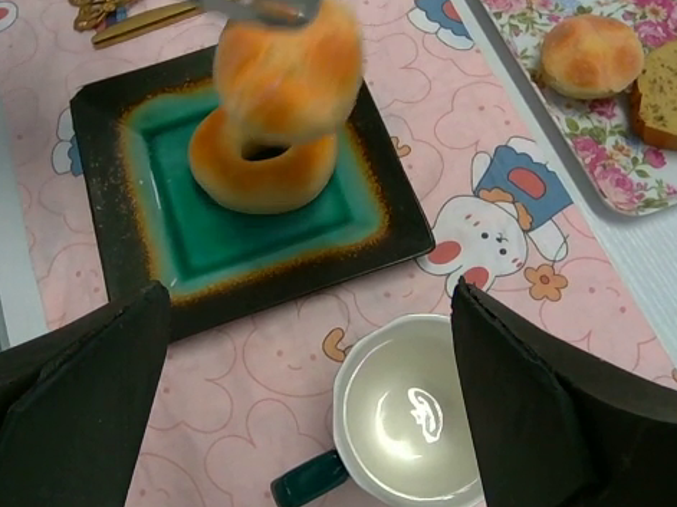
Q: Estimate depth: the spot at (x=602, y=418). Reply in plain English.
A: Roughly 0.070 metres.
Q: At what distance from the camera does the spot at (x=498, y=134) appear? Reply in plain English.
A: 0.404 metres, roughly.
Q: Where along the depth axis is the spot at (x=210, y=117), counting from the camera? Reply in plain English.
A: 0.371 metres or so.
